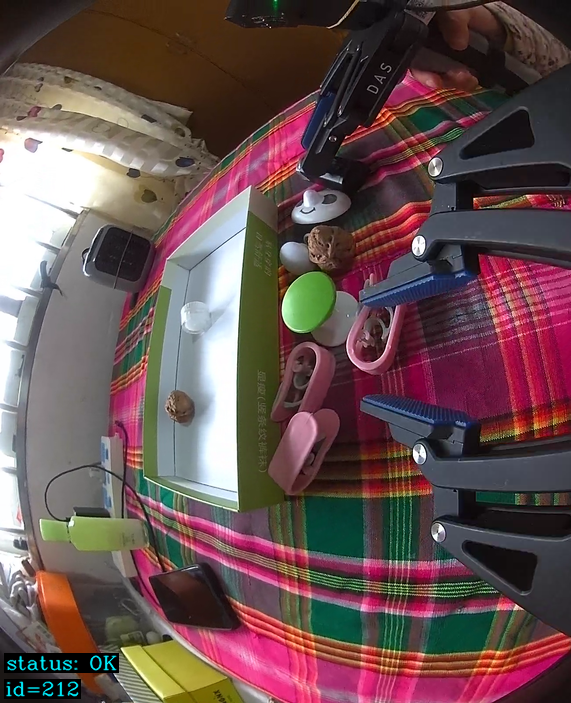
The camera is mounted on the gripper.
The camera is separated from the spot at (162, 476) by 0.215 m.
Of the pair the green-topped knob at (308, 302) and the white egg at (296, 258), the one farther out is the white egg.
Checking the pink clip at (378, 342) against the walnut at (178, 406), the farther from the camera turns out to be the walnut.
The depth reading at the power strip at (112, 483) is 0.312 m.
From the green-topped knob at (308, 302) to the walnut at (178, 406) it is 0.147 m.
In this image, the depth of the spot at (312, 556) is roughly 0.126 m.
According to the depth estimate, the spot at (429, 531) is 0.095 m from the camera.
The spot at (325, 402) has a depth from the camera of 0.149 m.
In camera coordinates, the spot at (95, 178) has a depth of 0.464 m.
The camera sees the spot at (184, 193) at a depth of 0.658 m.
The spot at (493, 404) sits 0.094 m from the camera.
